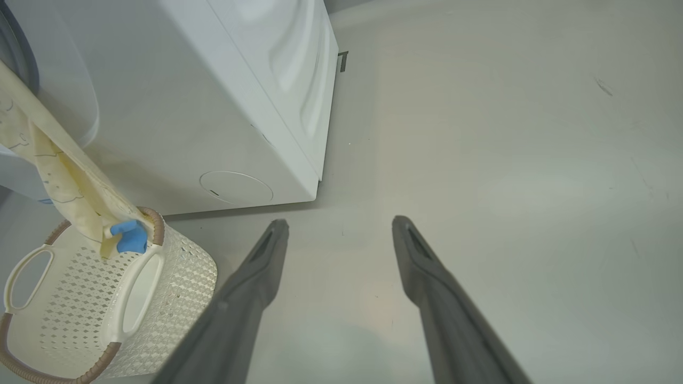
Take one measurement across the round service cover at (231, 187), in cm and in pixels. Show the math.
Real span ≈ 11.3 cm
Edge pixels: (198, 180), (272, 196)
Apparent span = √((272 − 198)² + (196 − 180)²) = 76 px
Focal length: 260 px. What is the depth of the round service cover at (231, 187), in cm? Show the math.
Distance from the camera = focal length × real span / apparent span = 260 × 11.3 / 76 = 38.7 cm
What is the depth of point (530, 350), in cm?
27.7
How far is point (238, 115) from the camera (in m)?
0.275
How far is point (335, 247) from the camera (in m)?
0.407
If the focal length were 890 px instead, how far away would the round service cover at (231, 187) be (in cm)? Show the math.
Distance from the camera = focal length × real span / apparent span = 890 × 11.3 / 76 = 132.3 cm
